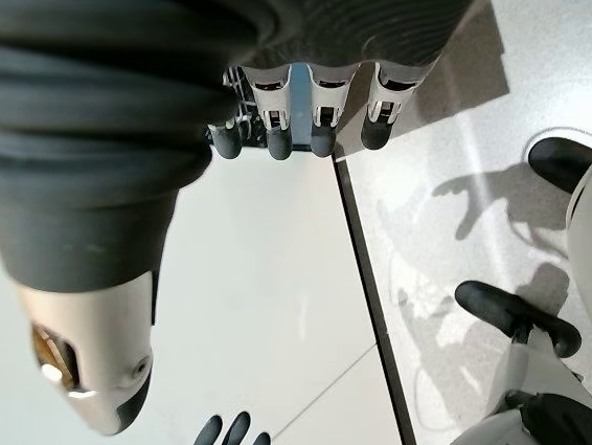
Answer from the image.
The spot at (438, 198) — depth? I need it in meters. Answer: About 0.668 meters.
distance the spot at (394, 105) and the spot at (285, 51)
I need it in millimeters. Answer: About 74 millimeters.
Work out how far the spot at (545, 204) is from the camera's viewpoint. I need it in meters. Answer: About 0.573 meters.
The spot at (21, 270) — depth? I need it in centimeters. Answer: About 5.7 centimeters.
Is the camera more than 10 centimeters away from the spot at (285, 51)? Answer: No.
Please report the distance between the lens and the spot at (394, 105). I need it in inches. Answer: About 5.5 inches.
